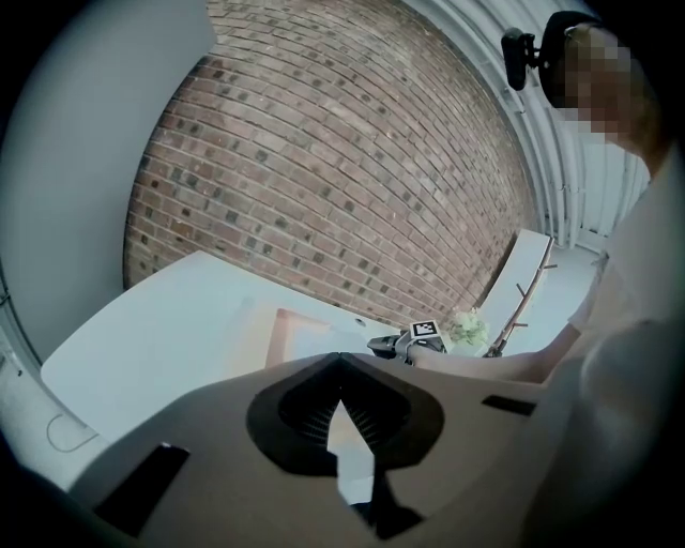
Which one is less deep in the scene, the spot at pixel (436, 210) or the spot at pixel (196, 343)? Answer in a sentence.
Between the spot at pixel (436, 210) and the spot at pixel (196, 343), the one more in the foreground is the spot at pixel (196, 343).
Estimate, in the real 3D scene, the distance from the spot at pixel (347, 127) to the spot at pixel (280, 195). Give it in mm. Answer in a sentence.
The real-world distance between the spot at pixel (347, 127) and the spot at pixel (280, 195) is approximately 355 mm.
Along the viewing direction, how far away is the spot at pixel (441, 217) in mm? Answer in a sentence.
The distance between the lens and the spot at pixel (441, 217) is 727 mm.
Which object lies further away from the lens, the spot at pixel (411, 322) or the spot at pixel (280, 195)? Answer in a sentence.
In this photo, of the spot at pixel (411, 322) and the spot at pixel (280, 195), the more distant one is the spot at pixel (411, 322).
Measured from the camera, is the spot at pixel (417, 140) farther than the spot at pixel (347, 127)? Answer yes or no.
Yes.
